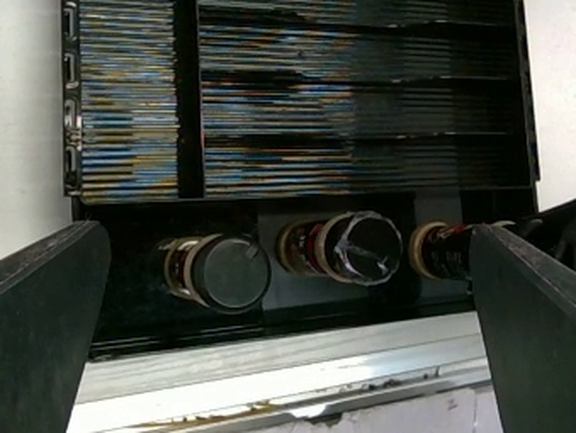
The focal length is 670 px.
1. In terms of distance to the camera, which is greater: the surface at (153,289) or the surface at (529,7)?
surface at (529,7)
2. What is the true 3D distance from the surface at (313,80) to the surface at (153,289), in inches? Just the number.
7.1
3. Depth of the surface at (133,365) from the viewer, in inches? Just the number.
17.1
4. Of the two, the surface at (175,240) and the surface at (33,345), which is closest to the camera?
surface at (33,345)
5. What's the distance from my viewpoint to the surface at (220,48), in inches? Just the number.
17.8
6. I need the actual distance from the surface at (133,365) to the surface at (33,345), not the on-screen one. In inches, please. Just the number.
13.0
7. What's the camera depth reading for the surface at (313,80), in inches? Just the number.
18.6
